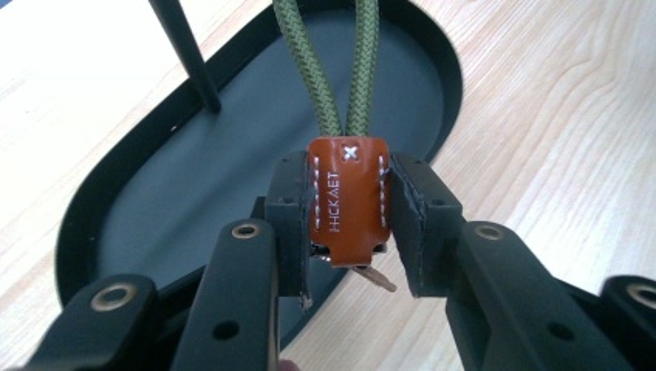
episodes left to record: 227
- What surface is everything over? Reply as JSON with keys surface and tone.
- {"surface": "wood grain", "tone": "light"}
- What's the 3D distance the spot at (621, 200) to the dark oval tray at pixel (192, 178)?
- Roughly 31.4 cm.
- how far is it the spot at (615, 232) to the spot at (102, 116)
- Roughly 37.7 cm.
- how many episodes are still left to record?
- 227 episodes
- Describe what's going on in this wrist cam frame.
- A black two-jaw gripper is holding a brown leather piece with white stitching, attached to a green braided cord. Behind it is a dark oval tray with a raised rim and a dark post, on a light wood-grain surface.
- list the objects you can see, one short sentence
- Black gripper jaws, a stitched brown leather piece on a green braided cord, and a dark rimmed tray with a post are in view.
- Between the spot at (84, 82) and the spot at (344, 102), what's the distance?
- Roughly 18.7 cm.
- Tell me the distance from the camera to the spot at (102, 116).
- Roughly 23.3 cm.
